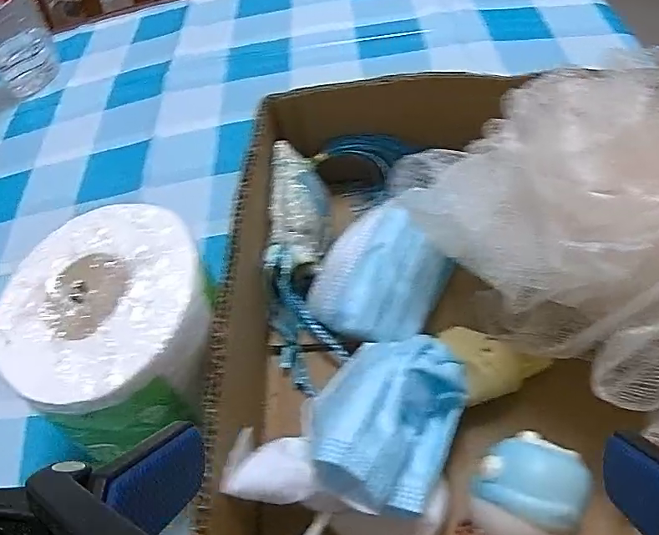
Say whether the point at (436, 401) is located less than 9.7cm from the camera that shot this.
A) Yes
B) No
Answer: B
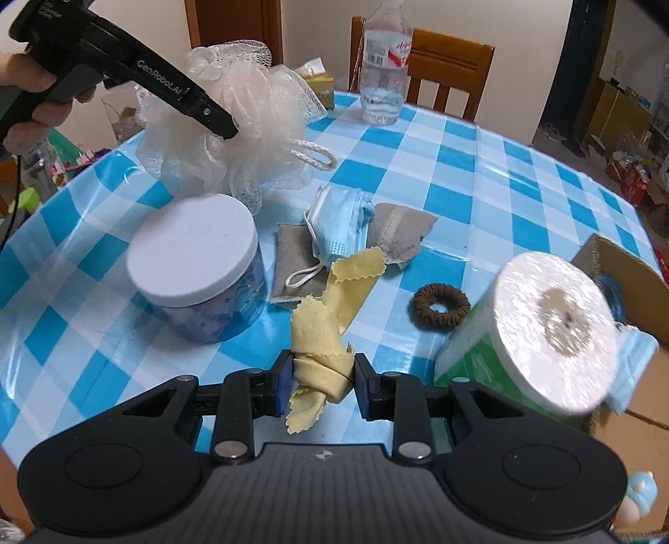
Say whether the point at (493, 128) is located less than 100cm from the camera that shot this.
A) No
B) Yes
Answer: A
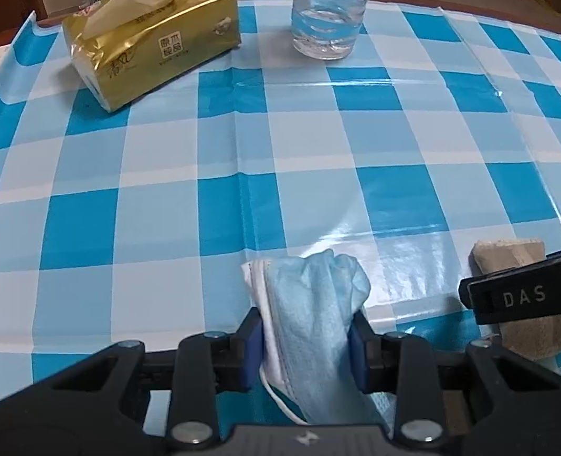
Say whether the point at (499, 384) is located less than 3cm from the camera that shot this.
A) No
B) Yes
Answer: A
